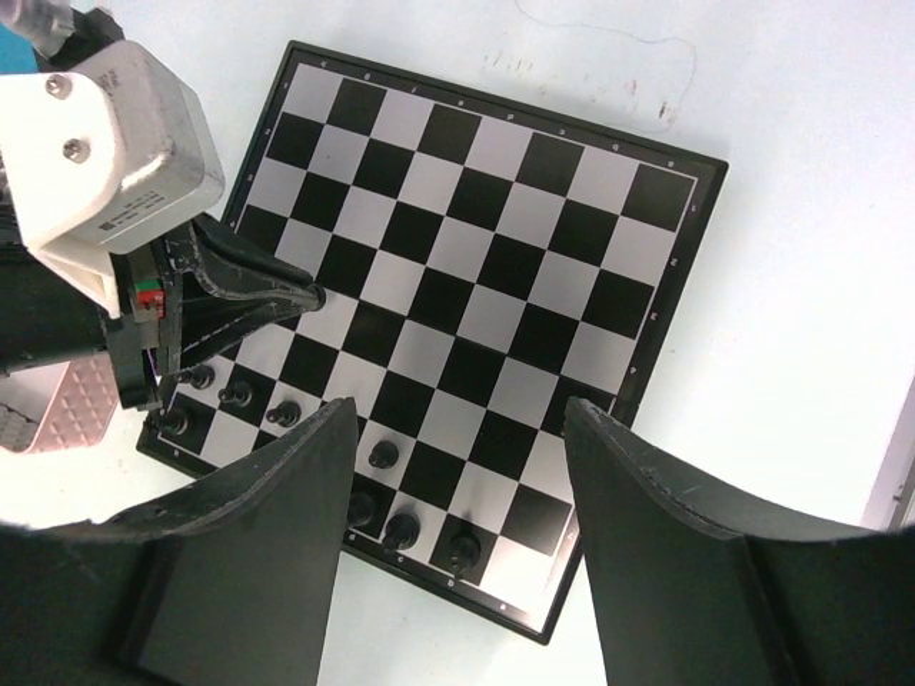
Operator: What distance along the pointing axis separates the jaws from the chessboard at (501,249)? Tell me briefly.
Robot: Estimated 6.3 inches.
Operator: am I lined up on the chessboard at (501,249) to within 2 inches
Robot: No.
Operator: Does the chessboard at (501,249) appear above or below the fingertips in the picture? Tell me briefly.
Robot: The chessboard at (501,249) appears above the fingertips in the picture.
